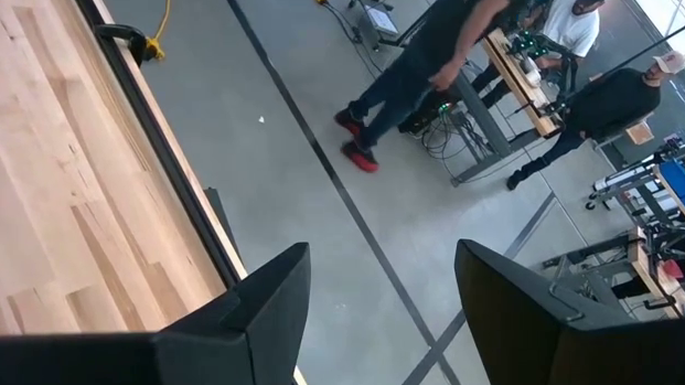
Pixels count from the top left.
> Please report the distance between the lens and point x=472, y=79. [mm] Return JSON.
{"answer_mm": 3379}
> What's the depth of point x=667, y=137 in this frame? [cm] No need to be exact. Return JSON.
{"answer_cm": 413}
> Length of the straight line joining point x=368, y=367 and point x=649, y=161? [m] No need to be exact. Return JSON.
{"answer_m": 4.99}
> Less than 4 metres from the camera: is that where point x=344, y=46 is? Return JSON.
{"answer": true}
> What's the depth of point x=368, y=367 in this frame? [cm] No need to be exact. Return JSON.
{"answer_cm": 169}
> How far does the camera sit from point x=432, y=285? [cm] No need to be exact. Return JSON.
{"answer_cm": 225}
